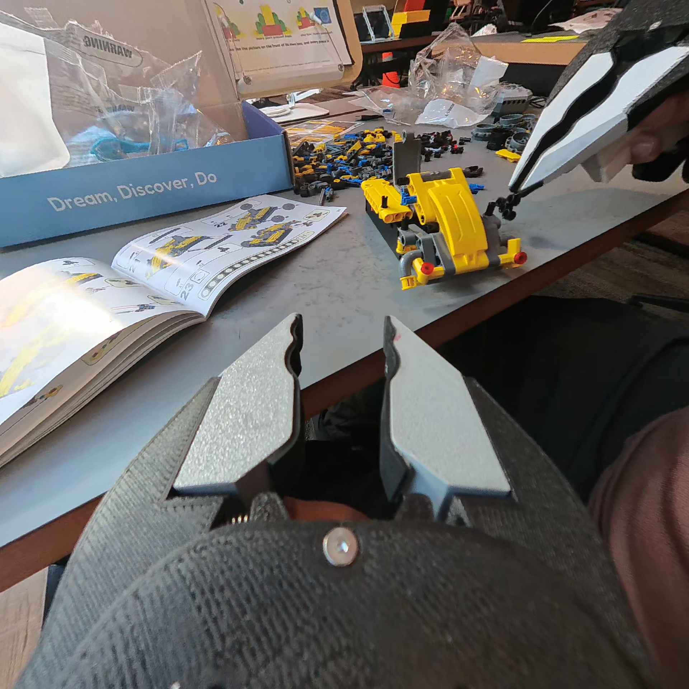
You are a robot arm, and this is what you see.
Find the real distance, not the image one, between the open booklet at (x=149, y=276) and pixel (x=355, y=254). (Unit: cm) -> Around 16.5cm, point to point.
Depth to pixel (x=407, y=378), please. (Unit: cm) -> Maybe 9.3cm.
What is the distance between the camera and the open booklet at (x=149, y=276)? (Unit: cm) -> It's 22.7cm away.
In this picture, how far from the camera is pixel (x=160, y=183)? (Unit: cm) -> Estimated at 29.2cm.
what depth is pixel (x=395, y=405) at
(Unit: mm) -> It's roughly 83mm from the lens.
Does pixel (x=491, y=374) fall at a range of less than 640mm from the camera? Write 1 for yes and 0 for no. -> 1
